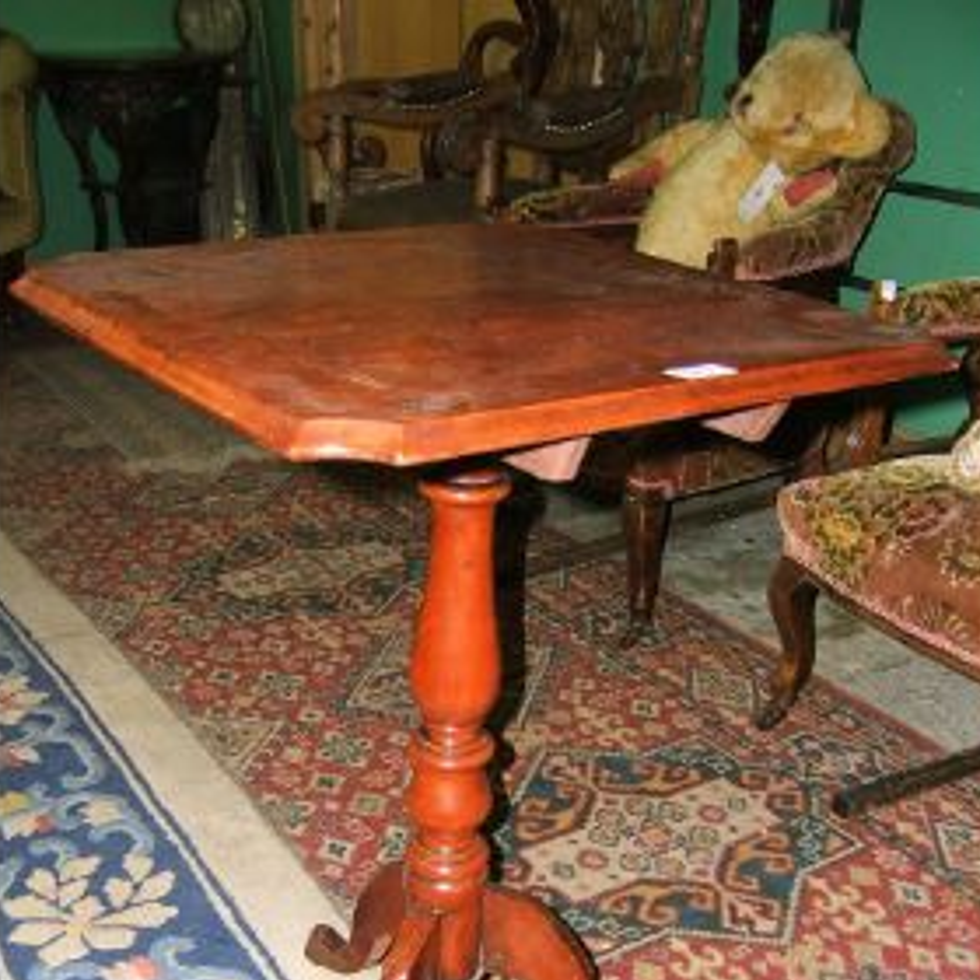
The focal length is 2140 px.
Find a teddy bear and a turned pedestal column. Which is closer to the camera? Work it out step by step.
Teddy bear: pixel (757, 152), depth: about 314.5 cm
Turned pedestal column: pixel (446, 869), depth: about 200.8 cm
Compare the depths: 200.8 < 314.5
Answer: turned pedestal column
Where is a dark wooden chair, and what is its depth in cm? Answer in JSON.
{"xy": [754, 264], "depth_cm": 289.0}
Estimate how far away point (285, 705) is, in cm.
271.7
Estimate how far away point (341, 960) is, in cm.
220.5
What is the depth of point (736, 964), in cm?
224.7
